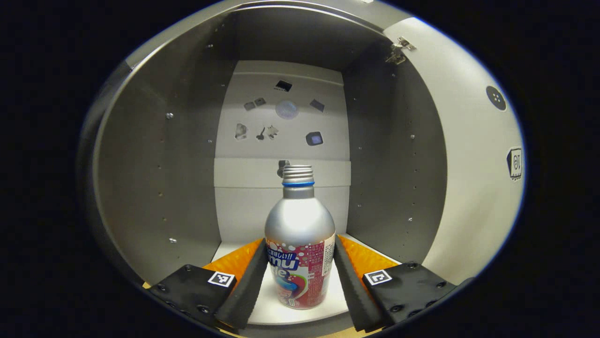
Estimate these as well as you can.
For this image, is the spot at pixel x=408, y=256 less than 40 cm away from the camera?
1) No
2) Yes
2) Yes
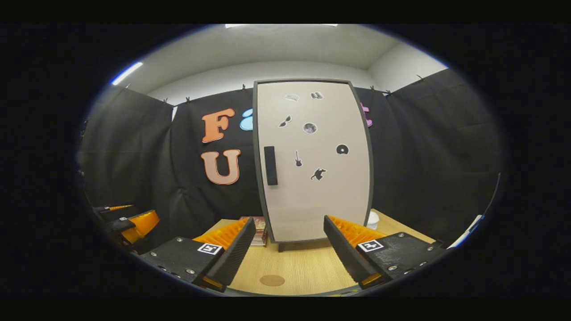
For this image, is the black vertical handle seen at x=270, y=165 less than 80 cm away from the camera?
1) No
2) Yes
2) Yes
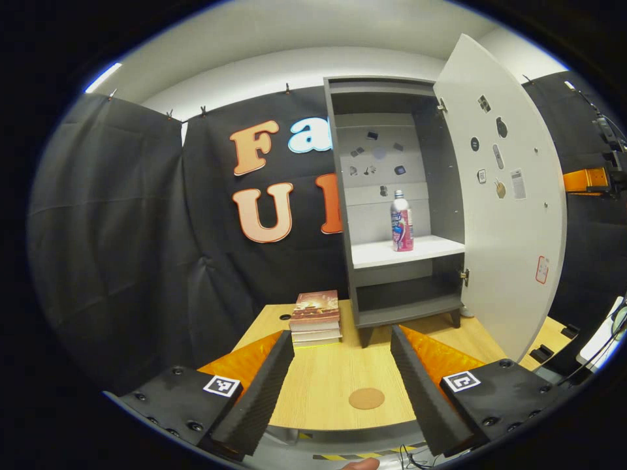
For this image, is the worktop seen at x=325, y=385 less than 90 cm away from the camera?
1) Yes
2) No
1) Yes
